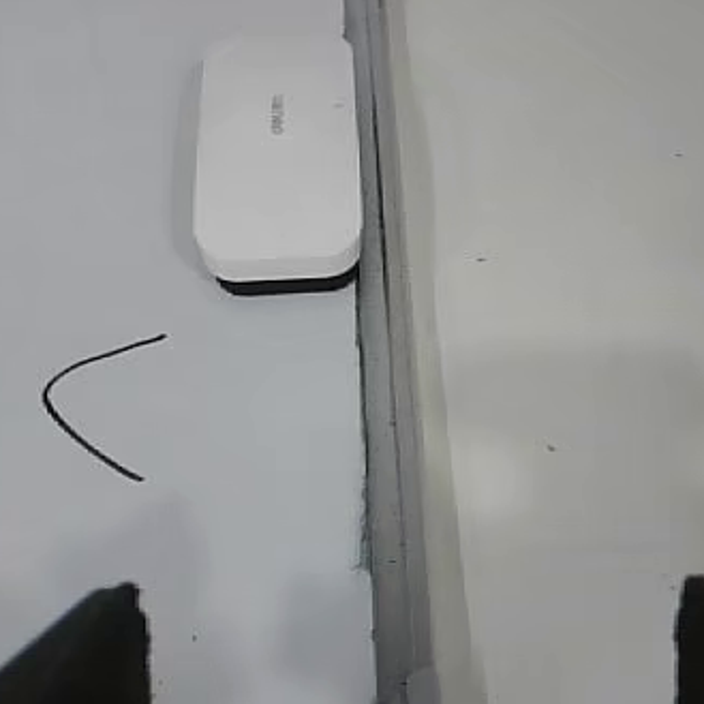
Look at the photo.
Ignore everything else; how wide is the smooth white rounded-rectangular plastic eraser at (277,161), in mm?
around 61 millimeters

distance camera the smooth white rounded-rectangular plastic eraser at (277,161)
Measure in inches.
around 15.6 inches

